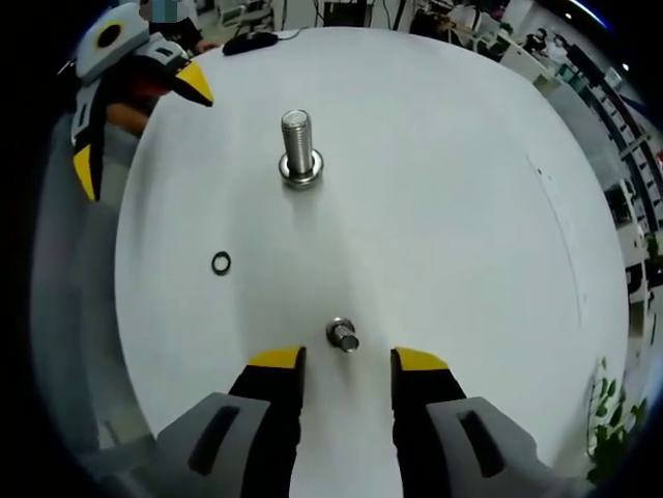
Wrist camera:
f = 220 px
Prompt: how far away is the point at (325, 201) from the camera in this shot
Reply in plain English.
Response: Close to 173 mm.

Prompt: Report the depth value at the point at (349, 90). Reply in plain English.
Response: About 216 mm.

Prompt: How far from the camera would you say the point at (464, 269) is? Reply in plain English.
Response: Roughly 167 mm.

Prompt: Please tell me the depth of the point at (355, 225) as seen from the camera. Reply in plain English.
Response: Around 170 mm.

